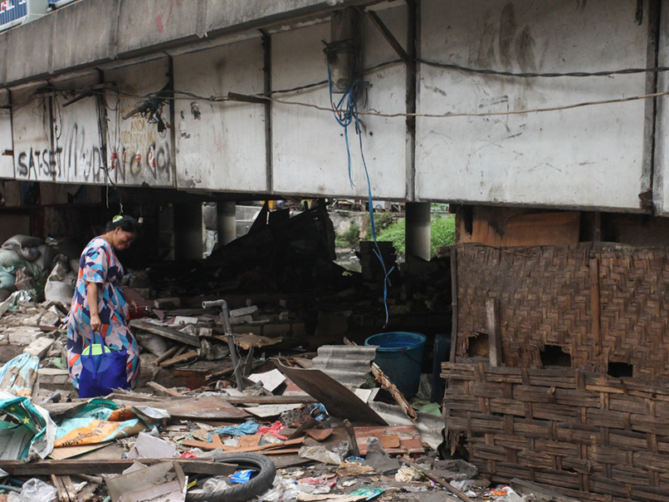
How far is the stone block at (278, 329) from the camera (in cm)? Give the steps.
Endpoints: (261, 330), (291, 329)
Real size ≈ 38.2 cm
Apparent size = √((291 - 261)² + (330 - 329)²) = 30 px
Focal length ≈ 730 px
Distance from the camera = focal length · real size / apparent size = 730 · 38.2 / 30 = 929.5 cm
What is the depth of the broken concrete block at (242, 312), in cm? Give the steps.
Endpoints: (229, 314), (258, 309)
Real size ≈ 39.4 cm
Apparent size = √((258 - 229)² + (314 - 309)²) = 29 px
Distance from the camera = focal length · real size / apparent size = 730 · 39.4 / 29 = 991.8 cm
